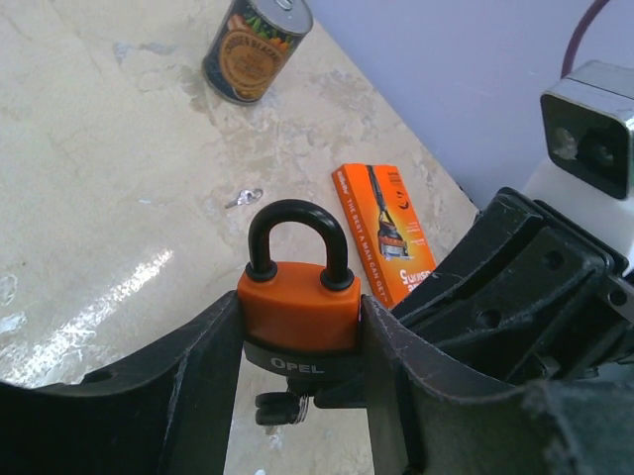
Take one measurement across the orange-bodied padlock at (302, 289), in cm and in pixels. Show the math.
True size ≈ 4.1 cm
Opposite edges: (238, 288), (360, 291)
Size in pixels = sqrt((360 - 238)^2 + (291 - 288)^2) = 122 px
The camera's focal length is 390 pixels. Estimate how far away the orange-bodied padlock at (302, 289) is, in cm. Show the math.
Depth = focal length * true size / size in pixels = 390 * 4.1 / 122 = 13.1 cm
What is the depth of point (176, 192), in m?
0.344
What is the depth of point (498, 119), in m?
0.598
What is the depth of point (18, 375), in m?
0.235
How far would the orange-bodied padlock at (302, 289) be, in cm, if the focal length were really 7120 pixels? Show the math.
Depth = focal length * true size / size in pixels = 7120 * 4.1 / 122 = 239.3 cm
